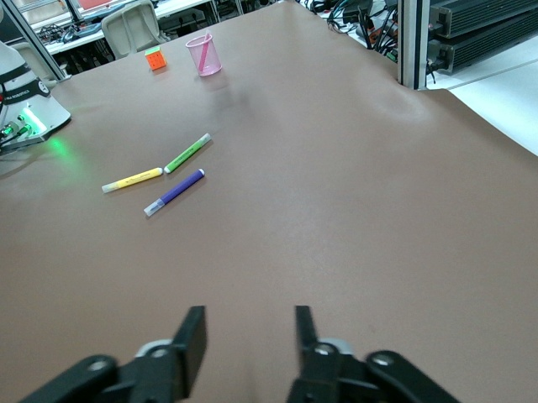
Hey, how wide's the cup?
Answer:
about 78 mm
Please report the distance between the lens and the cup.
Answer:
about 1013 mm
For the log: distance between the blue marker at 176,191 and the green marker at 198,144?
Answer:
about 152 mm
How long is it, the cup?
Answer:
about 134 mm
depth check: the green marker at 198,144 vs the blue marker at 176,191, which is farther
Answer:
the green marker
